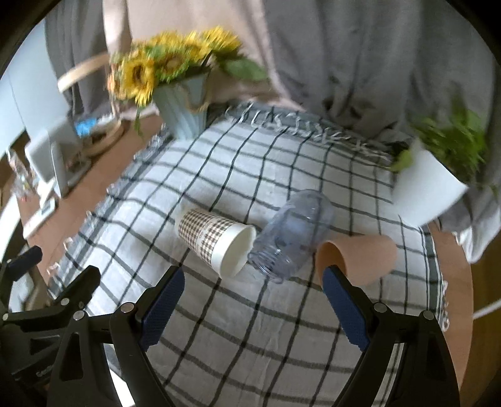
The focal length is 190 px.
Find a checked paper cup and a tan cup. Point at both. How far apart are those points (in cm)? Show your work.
Checked paper cup: at (216, 242), depth ~ 20.8 cm
Tan cup: at (359, 258), depth ~ 19.3 cm
Difference across the image ~ 16.3 cm
Depth difference = 20.8 - 19.3 = 1.5 cm
Total distance = sqrt(difference across the image**2 + depth difference**2) = sqrt(16.3**2 + 1.5**2) = 16.4 cm
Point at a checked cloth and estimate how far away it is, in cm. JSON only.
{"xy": [250, 328], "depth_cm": 20.9}
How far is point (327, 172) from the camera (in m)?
0.373
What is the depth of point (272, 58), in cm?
37.8
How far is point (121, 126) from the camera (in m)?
0.479
